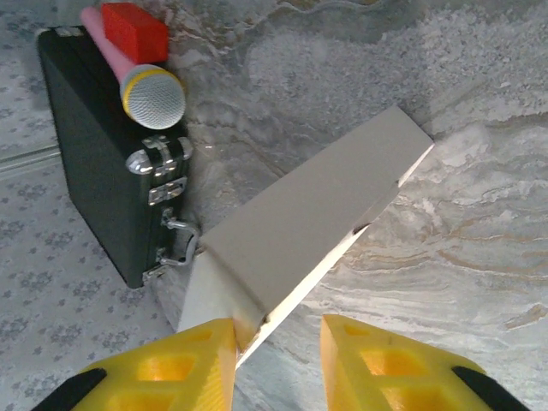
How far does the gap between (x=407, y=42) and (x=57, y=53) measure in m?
0.335

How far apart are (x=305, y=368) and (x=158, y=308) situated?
0.453 m

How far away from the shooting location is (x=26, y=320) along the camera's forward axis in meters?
0.596

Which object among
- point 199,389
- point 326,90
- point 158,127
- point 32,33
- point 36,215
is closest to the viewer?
point 199,389

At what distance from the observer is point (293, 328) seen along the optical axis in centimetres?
33.3

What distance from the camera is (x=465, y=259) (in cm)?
17.7

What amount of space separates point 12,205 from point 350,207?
77.1cm

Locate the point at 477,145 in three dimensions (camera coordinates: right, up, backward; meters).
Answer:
(0.092, 0.028, -0.151)

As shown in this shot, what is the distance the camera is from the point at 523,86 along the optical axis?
131mm

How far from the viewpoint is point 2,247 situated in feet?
2.037

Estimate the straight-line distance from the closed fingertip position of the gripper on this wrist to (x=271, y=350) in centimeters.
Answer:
32.7

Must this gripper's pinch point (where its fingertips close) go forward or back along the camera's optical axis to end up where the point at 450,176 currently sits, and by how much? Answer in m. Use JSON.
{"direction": "forward", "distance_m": 0.072}

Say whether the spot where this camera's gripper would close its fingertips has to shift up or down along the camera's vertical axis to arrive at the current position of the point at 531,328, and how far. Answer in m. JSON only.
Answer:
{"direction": "down", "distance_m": 0.026}

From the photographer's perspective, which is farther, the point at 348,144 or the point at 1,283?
the point at 1,283

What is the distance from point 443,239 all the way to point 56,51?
0.382 m

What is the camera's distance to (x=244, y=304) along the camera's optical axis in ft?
0.278

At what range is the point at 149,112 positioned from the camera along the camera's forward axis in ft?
0.927

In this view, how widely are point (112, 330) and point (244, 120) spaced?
579mm

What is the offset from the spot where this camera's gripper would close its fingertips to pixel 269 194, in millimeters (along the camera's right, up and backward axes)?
(-3, 39, -10)

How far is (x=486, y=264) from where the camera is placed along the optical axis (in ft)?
0.556

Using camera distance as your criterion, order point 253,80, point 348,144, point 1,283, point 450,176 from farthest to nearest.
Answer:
1. point 1,283
2. point 253,80
3. point 450,176
4. point 348,144

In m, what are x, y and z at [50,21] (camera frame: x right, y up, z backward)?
(-0.317, 0.259, -0.466)

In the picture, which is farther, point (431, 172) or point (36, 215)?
point (36, 215)

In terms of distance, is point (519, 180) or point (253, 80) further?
point (253, 80)

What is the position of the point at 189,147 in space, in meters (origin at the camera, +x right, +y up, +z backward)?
(-0.082, 0.056, -0.320)

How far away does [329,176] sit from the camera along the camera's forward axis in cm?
11.5

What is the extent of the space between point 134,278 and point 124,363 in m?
0.441
